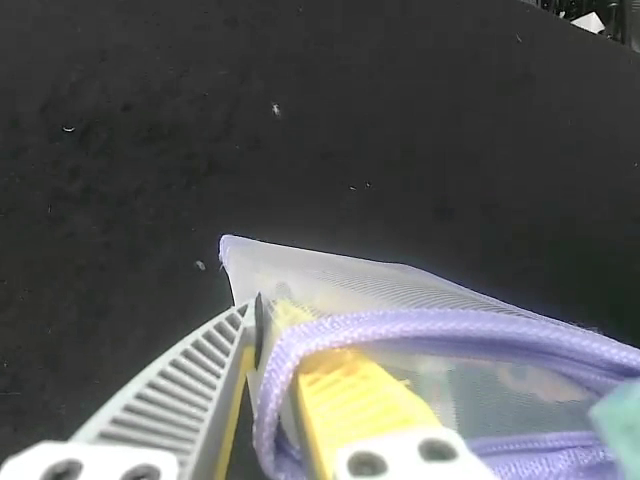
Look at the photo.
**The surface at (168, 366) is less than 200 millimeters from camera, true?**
Yes

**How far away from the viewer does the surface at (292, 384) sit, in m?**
0.099 meters

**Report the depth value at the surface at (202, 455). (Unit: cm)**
8.0 centimeters

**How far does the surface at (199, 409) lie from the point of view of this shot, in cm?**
8.6 centimeters

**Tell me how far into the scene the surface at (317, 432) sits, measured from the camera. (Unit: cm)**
8.0 centimeters

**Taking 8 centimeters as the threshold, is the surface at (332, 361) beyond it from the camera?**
Yes

